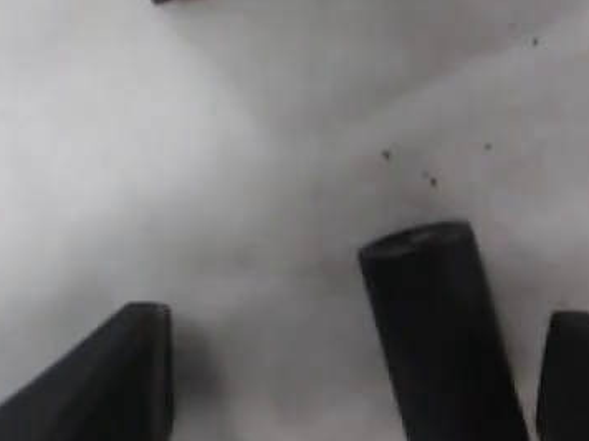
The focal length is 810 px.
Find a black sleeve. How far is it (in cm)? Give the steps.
Pixel: (444, 352)
Endpoints: (388, 367), (501, 337)
Apparent span = √((501 - 388)² + (367 - 337)²) = 117 px
Real span ≈ 1.8 cm
Distance = focal length × real span / apparent span = 810 × 1.8 / 117 = 12.5 cm
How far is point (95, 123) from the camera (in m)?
0.132
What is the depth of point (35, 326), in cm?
13.1
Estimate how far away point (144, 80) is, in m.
0.133
